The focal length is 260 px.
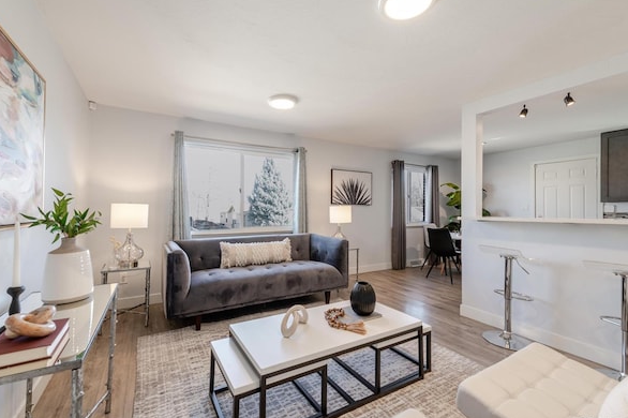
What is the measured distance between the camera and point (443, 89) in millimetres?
2668

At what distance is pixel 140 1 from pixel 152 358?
247cm

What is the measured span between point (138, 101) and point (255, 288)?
8.10 ft

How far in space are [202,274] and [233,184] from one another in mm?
1508

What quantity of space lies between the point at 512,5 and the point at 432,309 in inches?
114

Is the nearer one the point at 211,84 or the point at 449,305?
the point at 211,84

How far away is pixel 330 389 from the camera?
177cm

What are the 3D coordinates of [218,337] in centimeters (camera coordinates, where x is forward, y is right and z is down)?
(243, -89, 118)

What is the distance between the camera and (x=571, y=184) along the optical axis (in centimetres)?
488

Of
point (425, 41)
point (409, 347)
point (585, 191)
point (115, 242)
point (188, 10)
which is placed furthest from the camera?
point (585, 191)

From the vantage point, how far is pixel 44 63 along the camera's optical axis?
1.62 meters

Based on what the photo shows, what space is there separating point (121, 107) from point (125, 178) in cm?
85

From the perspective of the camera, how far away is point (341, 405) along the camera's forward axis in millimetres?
1633

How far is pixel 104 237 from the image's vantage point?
2975 millimetres

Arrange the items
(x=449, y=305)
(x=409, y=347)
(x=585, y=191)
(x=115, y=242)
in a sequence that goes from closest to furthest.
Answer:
(x=409, y=347), (x=115, y=242), (x=449, y=305), (x=585, y=191)

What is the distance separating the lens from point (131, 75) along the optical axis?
2302mm

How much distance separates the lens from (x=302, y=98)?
9.33 feet

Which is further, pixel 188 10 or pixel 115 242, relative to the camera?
pixel 115 242

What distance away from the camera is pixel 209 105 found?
3.00 metres

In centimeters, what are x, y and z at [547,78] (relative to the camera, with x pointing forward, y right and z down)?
(246, 209, -118)

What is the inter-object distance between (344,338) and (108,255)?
293 cm

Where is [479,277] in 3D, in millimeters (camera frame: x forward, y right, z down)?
(2949, 1766, 727)

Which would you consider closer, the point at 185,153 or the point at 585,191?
the point at 185,153
